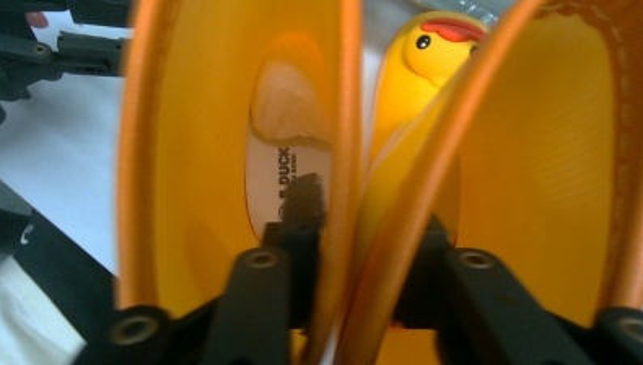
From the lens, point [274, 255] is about 74 millimetres away.
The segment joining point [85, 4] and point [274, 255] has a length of 216 millimetres.
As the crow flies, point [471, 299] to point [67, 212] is 311 millimetres.
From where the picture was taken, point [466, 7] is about 251 millimetres away.
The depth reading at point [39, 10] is 203 millimetres.
